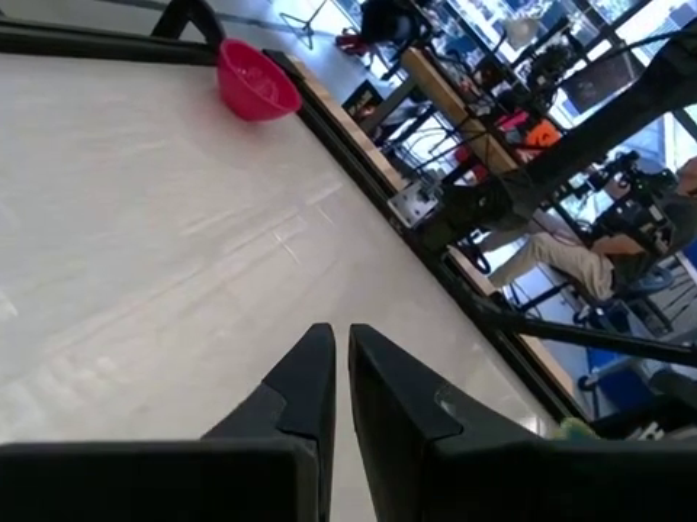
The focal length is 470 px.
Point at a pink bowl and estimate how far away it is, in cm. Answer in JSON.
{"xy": [259, 94], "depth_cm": 55.9}
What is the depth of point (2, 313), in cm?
26.1
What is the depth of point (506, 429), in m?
0.060
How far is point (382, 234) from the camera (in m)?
0.698
